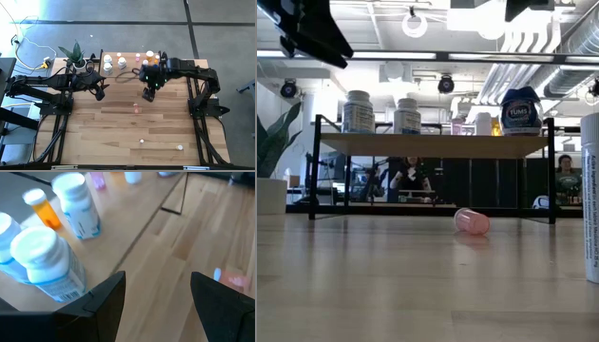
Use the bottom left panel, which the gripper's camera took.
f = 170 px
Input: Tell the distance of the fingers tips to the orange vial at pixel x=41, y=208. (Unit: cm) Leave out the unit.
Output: 21.9
